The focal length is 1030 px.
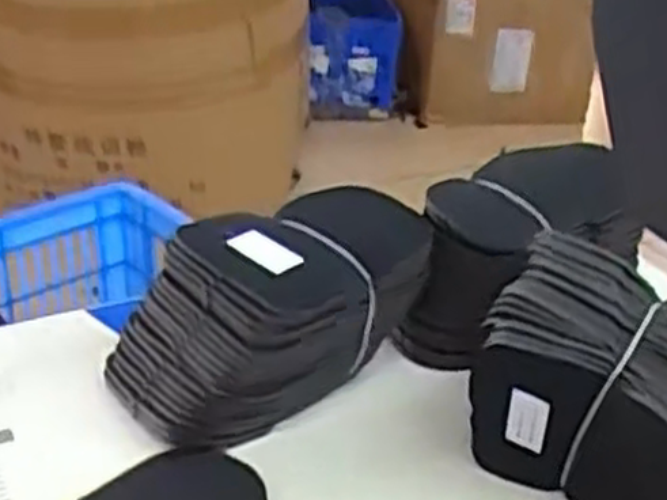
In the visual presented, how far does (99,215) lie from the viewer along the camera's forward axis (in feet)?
3.70

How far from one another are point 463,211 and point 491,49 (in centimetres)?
229.3

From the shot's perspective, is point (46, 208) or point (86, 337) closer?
point (86, 337)

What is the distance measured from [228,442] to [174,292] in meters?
0.08

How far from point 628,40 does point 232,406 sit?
12.44 inches

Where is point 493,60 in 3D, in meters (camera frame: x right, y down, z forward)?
(0.442, -0.521, 2.835)

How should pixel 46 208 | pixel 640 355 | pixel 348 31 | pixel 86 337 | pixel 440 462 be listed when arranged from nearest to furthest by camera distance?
1. pixel 640 355
2. pixel 440 462
3. pixel 86 337
4. pixel 46 208
5. pixel 348 31

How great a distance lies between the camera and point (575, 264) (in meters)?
0.55

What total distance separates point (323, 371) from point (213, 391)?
6.3 cm

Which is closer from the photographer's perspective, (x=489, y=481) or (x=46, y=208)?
(x=489, y=481)

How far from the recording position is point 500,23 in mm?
2745

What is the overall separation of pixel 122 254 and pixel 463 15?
1.76 meters

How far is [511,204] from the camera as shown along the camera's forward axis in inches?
23.93

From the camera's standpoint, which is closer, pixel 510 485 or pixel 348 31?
pixel 510 485

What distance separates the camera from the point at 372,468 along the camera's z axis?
554 mm

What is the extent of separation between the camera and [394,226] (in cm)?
62.4

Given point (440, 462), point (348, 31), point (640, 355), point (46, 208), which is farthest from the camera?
point (348, 31)

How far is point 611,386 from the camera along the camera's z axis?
48.2 cm

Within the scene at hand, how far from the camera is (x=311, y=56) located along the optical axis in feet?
8.93

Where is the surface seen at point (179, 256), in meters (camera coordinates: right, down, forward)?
(-0.080, 0.003, 0.549)

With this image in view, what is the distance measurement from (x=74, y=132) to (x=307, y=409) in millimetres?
1607

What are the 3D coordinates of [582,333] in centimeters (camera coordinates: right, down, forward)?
(12.1, 4.1, 49.6)

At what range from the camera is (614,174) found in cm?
62.5
